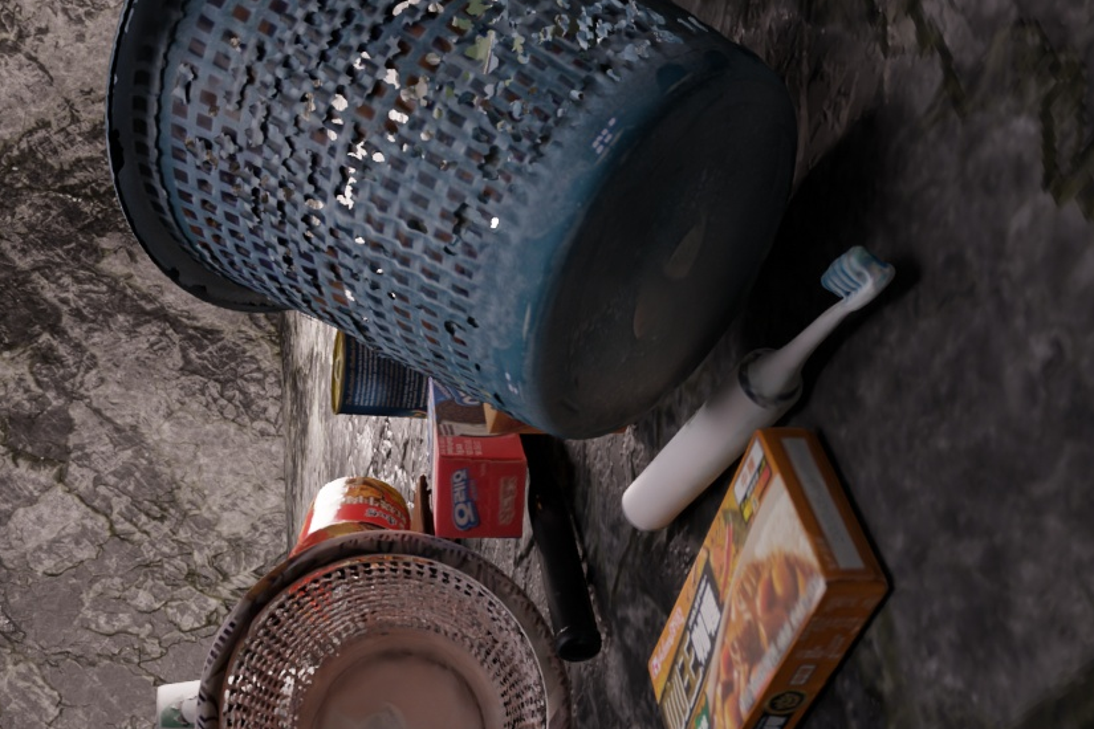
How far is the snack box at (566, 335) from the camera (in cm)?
62.9
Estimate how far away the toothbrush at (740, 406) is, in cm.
48.2
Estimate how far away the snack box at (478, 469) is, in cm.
82.0
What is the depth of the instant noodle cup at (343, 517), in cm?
123.8
